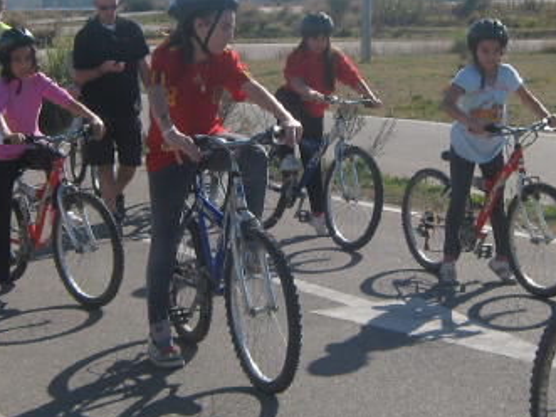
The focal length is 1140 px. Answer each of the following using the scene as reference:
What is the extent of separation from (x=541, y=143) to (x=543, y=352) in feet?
40.9

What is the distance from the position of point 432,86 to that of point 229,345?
65.7ft

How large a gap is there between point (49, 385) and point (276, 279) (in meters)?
1.40

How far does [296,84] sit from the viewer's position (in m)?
9.89

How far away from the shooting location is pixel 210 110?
250 inches

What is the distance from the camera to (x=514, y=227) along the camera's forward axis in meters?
7.95

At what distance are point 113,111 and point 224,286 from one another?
4.03 m

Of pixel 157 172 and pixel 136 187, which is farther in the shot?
pixel 136 187

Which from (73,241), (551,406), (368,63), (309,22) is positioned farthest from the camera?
(368,63)

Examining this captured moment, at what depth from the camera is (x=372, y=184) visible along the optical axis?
31.2 feet

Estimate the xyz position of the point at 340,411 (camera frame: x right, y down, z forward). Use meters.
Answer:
(0.30, 0.98, 5.55)

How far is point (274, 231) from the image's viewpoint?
10.2m

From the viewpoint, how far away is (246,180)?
619cm

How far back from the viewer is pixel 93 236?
7.55 metres

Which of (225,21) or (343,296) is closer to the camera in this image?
(225,21)

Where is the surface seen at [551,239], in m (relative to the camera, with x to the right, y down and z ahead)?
(1.83, 0.21, 7.64)

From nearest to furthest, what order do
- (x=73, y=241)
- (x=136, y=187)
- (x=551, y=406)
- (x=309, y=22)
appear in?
(x=551, y=406), (x=73, y=241), (x=309, y=22), (x=136, y=187)

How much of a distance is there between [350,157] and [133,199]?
3.19 metres

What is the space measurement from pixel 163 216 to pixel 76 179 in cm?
652

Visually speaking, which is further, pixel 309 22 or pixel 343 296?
pixel 309 22

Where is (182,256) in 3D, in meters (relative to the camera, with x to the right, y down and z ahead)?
(-0.54, 0.27, 6.44)

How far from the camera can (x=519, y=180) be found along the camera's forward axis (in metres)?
7.96

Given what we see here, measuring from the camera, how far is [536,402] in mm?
4223
